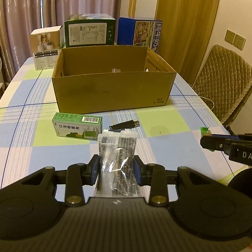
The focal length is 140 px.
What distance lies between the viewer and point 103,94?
14.41 inches

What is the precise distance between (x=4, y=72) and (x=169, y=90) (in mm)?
1790

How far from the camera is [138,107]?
0.45m

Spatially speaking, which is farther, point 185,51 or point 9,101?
point 185,51

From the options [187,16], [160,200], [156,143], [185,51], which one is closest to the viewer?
[160,200]

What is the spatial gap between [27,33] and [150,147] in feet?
5.47

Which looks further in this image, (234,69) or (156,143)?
(234,69)

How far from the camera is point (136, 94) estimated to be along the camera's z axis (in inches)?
15.71

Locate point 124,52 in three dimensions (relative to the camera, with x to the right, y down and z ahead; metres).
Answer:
(-0.003, -0.276, 0.497)

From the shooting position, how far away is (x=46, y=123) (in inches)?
14.12

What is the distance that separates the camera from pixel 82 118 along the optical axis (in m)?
0.31

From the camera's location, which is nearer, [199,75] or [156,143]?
[156,143]

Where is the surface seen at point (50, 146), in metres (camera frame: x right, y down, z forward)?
(-0.183, 0.050, 0.313)

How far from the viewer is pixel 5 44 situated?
93.8cm

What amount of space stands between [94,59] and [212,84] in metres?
0.82

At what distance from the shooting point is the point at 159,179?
3.26 inches

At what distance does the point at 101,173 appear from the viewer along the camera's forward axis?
0.14 metres

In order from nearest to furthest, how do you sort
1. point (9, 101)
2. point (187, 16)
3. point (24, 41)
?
1. point (9, 101)
2. point (187, 16)
3. point (24, 41)

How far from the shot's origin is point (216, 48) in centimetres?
75.0

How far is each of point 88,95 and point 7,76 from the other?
1653mm

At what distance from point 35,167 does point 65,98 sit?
184mm

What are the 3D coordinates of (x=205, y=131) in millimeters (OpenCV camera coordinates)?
(124, 9, 200)

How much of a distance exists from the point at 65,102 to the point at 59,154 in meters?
0.14
